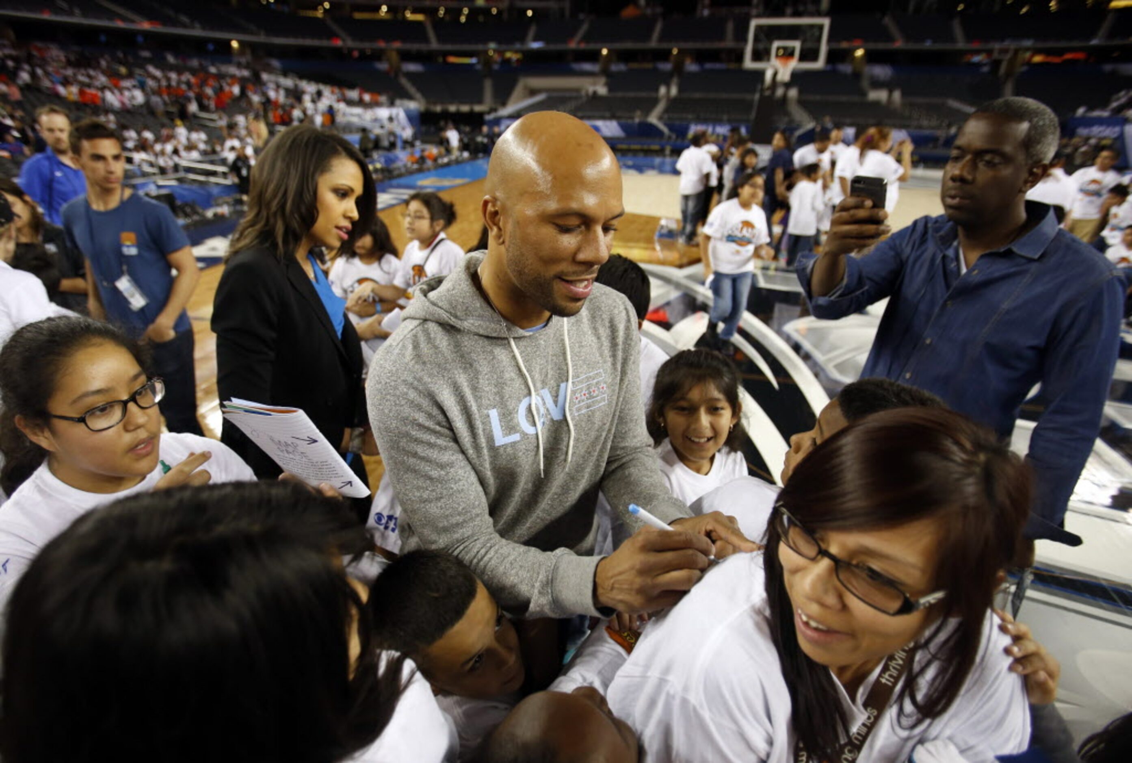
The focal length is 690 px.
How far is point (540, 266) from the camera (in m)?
0.87
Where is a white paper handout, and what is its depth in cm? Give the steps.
Pixel: (295, 445)
Edge pixels: (229, 401), (367, 495)
Size in pixels = sqrt((367 - 229)**2 + (495 - 401)**2) = 167 px
Actual size ~ 25.2 cm
Distance = focal length * actual size / size in pixels = 690 * 25.2 / 167 = 104.1 cm
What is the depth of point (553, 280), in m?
0.88
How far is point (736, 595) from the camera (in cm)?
80.2
